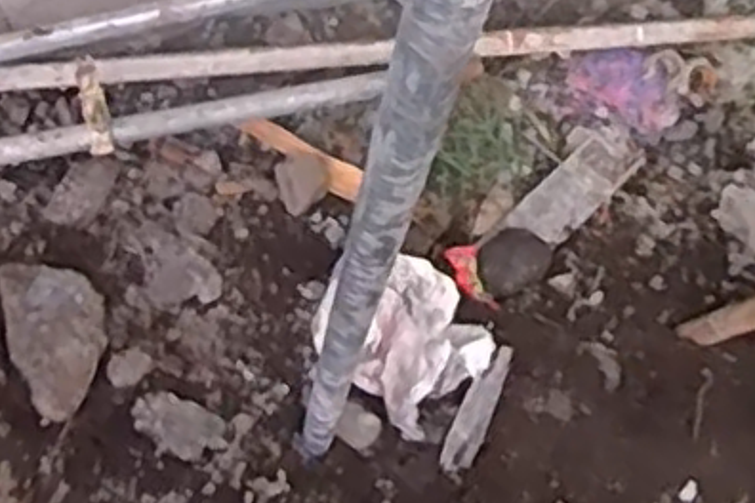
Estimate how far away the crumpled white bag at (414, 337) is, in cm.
171.7
